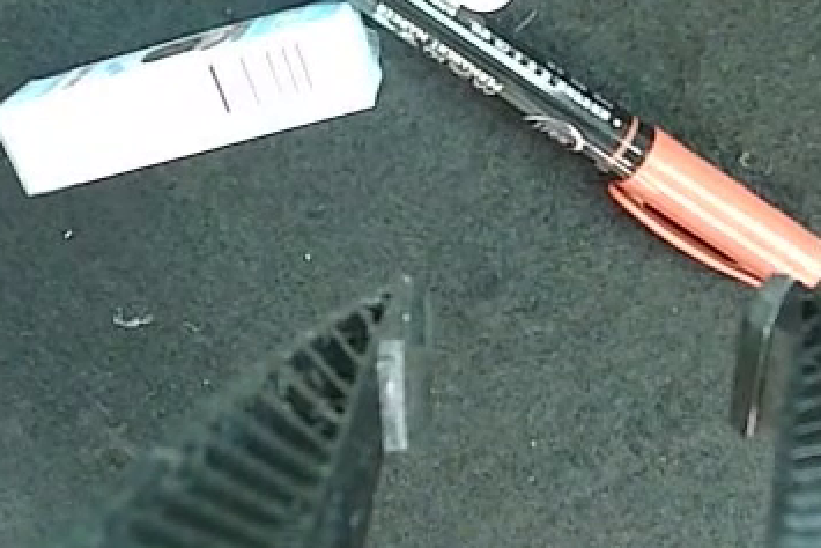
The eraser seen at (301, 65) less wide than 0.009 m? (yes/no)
No.

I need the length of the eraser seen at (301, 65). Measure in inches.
Estimated 2.7 in.

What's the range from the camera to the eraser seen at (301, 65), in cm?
The depth is 17.5 cm.

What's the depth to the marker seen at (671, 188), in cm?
Depth: 19.1 cm.

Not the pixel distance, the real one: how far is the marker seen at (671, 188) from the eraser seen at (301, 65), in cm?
Straight line: 7.0 cm.

